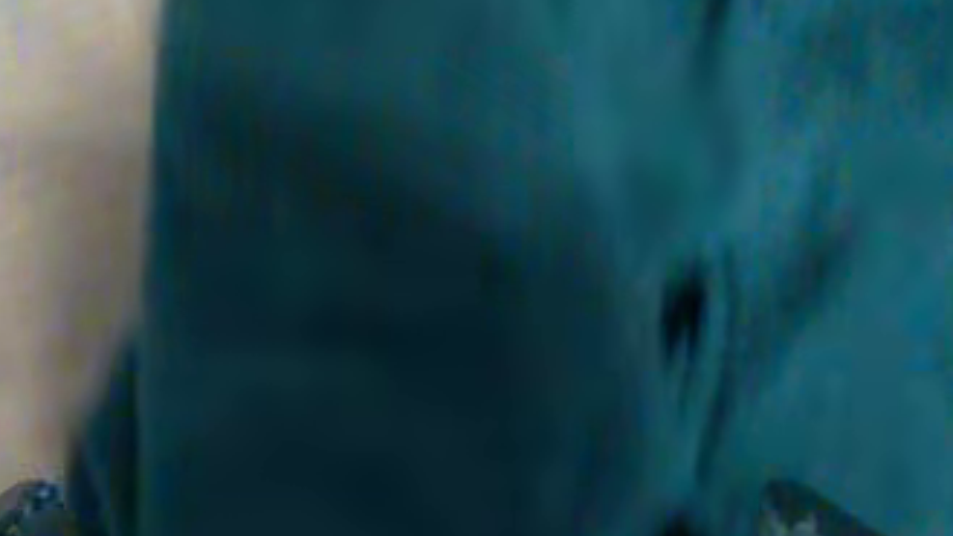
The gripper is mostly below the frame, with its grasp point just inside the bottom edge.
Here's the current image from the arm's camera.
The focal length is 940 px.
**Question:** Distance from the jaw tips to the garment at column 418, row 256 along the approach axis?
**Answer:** 9.1 cm

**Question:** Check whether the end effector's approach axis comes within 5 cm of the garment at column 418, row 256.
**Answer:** yes

